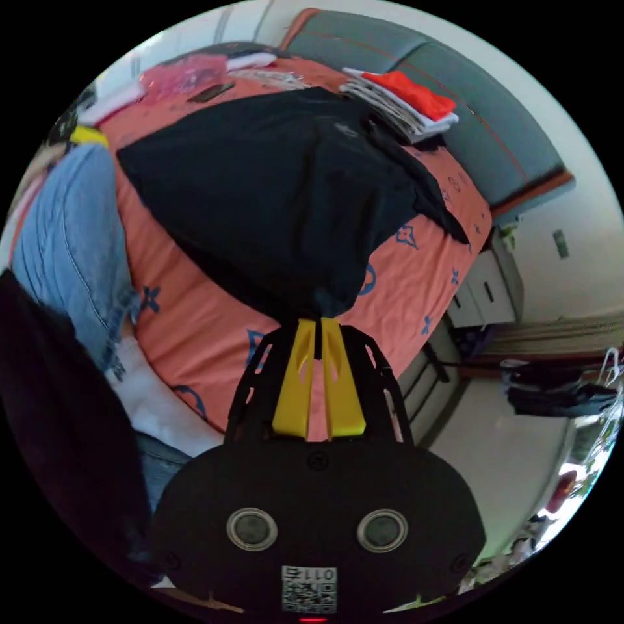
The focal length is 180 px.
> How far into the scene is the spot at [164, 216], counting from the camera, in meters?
Looking through the camera, the spot at [164, 216] is about 0.191 meters away.
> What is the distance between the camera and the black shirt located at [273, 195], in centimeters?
From the viewpoint of this photo, the black shirt located at [273, 195] is 22.9 centimeters away.
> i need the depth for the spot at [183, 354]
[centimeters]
The spot at [183, 354] lies at roughly 20.7 centimeters from the camera.
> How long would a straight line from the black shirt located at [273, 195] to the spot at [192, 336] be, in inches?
The black shirt located at [273, 195] and the spot at [192, 336] sit about 8.9 inches from each other.
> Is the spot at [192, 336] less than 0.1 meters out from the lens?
No
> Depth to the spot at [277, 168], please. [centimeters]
The estimated depth of the spot at [277, 168] from the camera is 23.0 centimeters.
